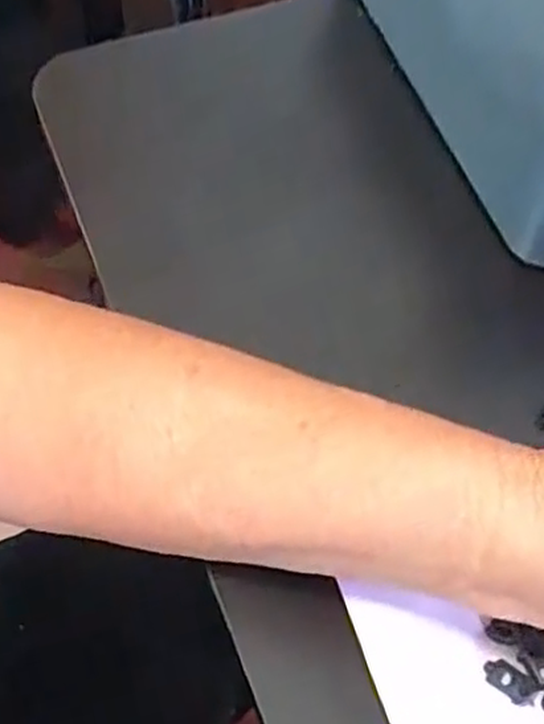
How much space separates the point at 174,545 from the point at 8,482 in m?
0.061

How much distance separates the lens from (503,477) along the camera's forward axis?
227 millimetres

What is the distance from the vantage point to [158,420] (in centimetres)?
25.6

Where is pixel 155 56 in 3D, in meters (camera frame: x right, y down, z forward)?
(-0.069, -0.169, 0.479)

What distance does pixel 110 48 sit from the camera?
18.53 inches

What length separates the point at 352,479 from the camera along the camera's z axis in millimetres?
237

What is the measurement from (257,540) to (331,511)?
28mm

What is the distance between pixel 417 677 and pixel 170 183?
359 millimetres

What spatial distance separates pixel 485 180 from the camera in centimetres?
40.5

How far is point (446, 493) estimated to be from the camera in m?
0.226

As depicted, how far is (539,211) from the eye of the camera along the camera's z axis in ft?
1.227

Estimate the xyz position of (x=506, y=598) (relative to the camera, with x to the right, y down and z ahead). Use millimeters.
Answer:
(63, 66, 231)

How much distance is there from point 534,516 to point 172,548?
0.121m

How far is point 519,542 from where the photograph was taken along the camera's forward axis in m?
0.218

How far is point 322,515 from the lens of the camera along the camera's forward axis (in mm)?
240

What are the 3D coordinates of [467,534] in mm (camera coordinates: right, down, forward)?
(51, 47, 224)
